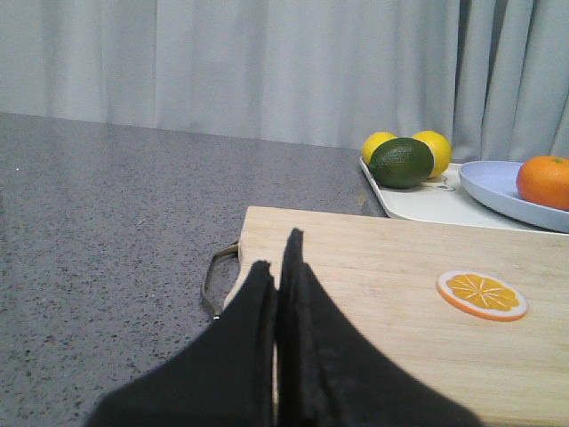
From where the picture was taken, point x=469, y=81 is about 734mm away.
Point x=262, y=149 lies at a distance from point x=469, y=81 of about 364mm.
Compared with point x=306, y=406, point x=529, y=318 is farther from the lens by 214mm.
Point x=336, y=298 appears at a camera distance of 281mm.
